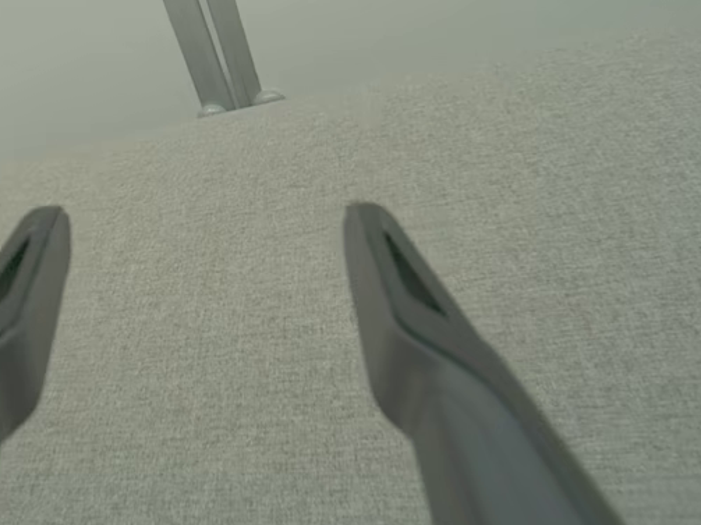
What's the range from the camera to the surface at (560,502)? It's 7.2cm away.
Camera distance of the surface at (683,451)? 23.4cm, roughly.
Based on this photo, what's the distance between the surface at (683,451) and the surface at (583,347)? That's roughly 4.4cm.
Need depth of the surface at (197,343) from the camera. 29.4cm or so.
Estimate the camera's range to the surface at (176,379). The camera is 28.0cm from the surface at (176,379).
